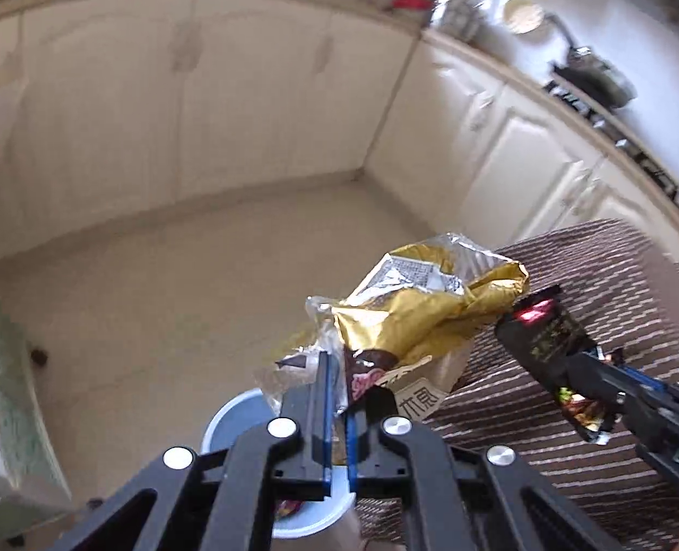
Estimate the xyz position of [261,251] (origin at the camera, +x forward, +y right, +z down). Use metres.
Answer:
(1.073, -0.255, -0.080)

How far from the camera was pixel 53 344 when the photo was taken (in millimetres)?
620

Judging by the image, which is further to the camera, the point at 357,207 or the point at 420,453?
the point at 357,207

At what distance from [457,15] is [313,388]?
1.687 meters

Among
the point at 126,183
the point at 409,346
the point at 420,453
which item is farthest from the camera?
the point at 126,183

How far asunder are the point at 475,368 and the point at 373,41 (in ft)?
3.556

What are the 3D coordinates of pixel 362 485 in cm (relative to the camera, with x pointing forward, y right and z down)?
(6.9, 0.6, 5.1)

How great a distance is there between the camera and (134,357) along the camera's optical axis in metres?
0.702

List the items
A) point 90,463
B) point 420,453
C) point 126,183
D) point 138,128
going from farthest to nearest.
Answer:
point 126,183 > point 138,128 > point 90,463 > point 420,453

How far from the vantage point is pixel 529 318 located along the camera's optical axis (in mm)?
164

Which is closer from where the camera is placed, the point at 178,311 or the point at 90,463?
the point at 90,463

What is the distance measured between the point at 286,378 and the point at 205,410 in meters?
0.684

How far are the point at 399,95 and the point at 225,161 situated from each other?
29.53 inches

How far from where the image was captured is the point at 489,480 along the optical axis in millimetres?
60

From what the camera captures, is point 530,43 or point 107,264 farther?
point 530,43

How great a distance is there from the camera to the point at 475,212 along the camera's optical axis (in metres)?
1.158

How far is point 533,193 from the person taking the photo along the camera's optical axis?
3.153 ft

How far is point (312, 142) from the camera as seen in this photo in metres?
1.177

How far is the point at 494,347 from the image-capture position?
15.11 inches

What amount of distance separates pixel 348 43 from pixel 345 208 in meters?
0.675

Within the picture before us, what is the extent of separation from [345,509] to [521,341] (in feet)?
1.360

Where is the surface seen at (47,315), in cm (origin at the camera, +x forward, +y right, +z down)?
(65.7, -80.5, 11.0)

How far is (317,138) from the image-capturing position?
1.175 m
